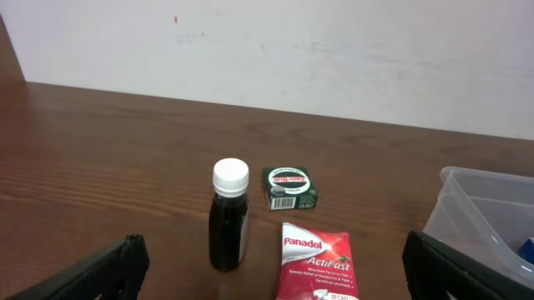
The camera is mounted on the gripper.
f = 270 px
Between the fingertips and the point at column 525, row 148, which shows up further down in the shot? the fingertips
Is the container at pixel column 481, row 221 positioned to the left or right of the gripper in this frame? right
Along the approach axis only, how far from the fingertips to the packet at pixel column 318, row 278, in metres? approx. 0.09 metres
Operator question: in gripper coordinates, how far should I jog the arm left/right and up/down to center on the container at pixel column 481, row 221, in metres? right by 0.18 metres and down by 0.08 metres
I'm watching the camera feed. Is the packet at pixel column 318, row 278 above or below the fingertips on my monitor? below
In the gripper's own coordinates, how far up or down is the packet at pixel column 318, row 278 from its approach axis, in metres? down by 0.13 metres
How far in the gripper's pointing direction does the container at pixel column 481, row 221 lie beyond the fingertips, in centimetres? approx. 11 centimetres
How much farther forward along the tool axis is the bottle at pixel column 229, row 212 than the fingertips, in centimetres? approx. 11 centimetres
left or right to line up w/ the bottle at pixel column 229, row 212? left
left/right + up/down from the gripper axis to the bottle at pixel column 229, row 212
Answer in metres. left by 0.03 metres and down by 0.08 metres
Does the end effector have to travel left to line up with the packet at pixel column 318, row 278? no
